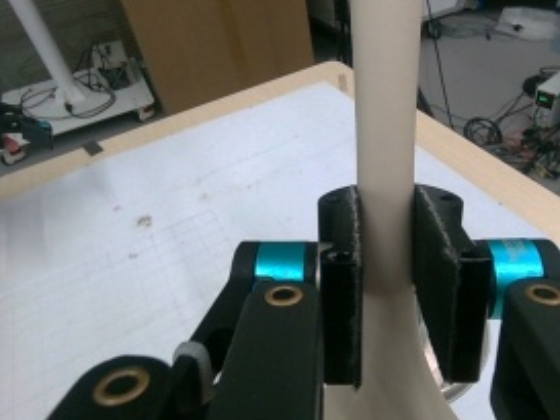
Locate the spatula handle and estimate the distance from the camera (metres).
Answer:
(388, 117), 0.091 metres

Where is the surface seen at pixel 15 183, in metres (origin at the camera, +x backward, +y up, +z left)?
(-0.676, 0.037, 0.366)

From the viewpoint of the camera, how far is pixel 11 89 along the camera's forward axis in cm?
254.2

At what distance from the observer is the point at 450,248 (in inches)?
2.97

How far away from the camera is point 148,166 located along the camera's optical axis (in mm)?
633

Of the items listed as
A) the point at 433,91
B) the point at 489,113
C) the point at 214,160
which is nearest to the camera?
the point at 214,160

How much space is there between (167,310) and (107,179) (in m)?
0.269

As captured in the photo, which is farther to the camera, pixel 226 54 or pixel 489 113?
pixel 226 54

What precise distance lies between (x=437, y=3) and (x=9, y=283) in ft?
8.282

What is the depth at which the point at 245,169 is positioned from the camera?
23.03 inches

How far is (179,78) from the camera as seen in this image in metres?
2.013

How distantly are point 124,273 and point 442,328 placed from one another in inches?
17.62

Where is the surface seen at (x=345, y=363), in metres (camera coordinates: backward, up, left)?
(-0.077, -0.027, -0.012)

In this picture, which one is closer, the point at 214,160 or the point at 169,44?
the point at 214,160

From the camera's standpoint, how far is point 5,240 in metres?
0.571

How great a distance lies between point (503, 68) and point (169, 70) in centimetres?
150.4

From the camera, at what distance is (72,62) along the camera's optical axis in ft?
8.055

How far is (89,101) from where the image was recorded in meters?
2.196
